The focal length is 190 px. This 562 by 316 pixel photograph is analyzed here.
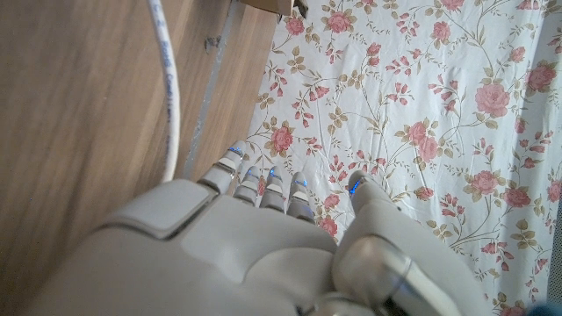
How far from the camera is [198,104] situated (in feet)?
0.724

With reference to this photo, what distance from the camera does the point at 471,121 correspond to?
516 millimetres

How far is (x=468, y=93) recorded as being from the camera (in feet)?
1.705

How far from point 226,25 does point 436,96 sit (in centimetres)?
55.7

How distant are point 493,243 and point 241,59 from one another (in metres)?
0.718

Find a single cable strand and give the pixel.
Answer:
[171, 89]

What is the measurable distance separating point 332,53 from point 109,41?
52.5cm

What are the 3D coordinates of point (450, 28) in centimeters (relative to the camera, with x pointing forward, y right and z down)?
(53.0, 45.2, -34.2)

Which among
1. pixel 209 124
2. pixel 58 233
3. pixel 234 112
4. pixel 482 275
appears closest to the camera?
pixel 58 233

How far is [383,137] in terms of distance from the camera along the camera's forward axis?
0.519 metres

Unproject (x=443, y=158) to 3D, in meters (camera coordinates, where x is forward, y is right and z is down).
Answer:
(0.517, 0.420, -0.016)

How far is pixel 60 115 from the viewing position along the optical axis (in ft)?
0.305

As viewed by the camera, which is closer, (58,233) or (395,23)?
(58,233)

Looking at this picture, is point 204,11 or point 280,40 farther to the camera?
point 280,40

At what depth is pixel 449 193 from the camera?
51.3cm

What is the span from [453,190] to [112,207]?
2.227 ft

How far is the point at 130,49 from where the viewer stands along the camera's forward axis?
121mm

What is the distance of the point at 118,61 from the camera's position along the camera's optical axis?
116mm
